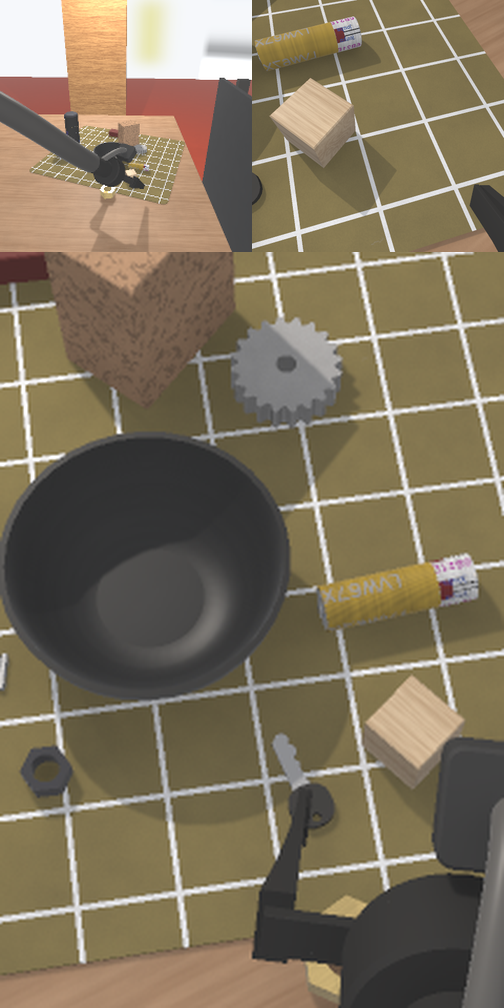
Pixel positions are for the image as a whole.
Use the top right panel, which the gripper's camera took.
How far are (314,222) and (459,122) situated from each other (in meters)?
0.10

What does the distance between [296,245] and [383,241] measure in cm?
4.4

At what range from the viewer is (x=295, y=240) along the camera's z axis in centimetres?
11.3

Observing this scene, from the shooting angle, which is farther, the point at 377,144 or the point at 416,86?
the point at 416,86

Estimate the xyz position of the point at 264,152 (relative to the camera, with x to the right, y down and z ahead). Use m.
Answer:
(-0.068, 0.016, 0.133)

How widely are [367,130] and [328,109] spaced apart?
0.04m

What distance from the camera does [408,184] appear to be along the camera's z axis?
13.0 cm

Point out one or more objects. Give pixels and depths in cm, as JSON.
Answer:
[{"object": "cube", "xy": [315, 121], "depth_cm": 11.1}, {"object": "battery", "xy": [308, 43], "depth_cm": 15.2}]

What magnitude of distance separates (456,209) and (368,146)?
59 millimetres

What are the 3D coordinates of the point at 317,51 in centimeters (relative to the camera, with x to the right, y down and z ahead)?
(-4.2, -5.1, 15.6)

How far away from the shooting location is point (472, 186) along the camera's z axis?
0.13 m

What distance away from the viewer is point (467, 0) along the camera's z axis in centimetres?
21.2

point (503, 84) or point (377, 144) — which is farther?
point (503, 84)

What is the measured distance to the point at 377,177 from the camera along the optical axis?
131 mm

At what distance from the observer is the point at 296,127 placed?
4.29 inches

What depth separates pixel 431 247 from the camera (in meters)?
0.12

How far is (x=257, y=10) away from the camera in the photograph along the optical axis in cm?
19.1
